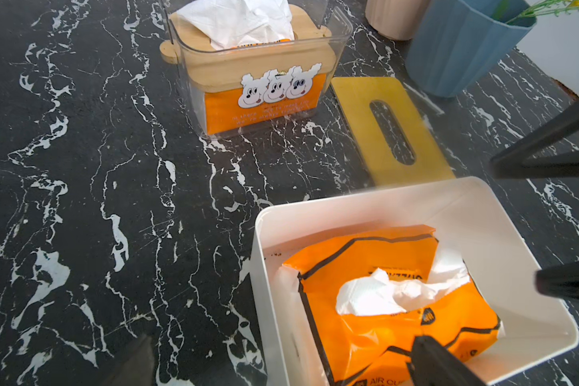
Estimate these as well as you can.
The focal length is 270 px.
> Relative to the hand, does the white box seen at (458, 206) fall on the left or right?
Right
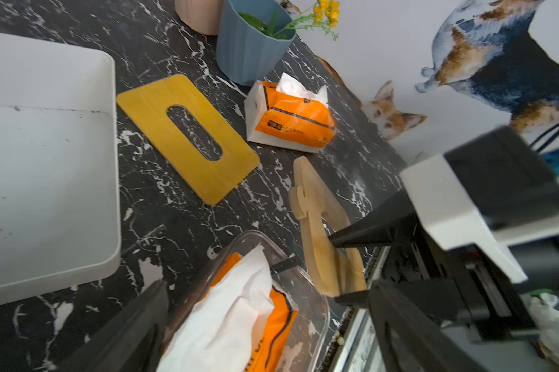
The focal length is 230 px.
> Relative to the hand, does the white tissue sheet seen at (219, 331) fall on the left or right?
Left
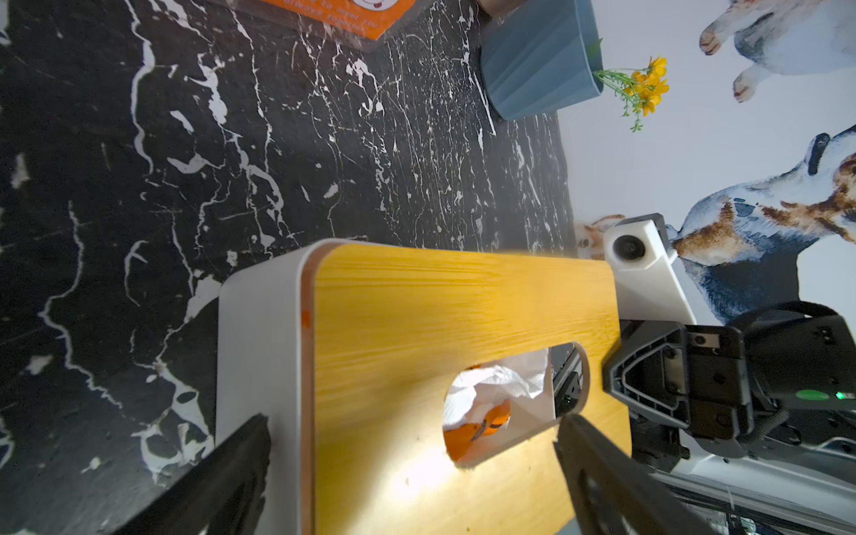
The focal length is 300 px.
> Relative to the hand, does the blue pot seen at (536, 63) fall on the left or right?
Right
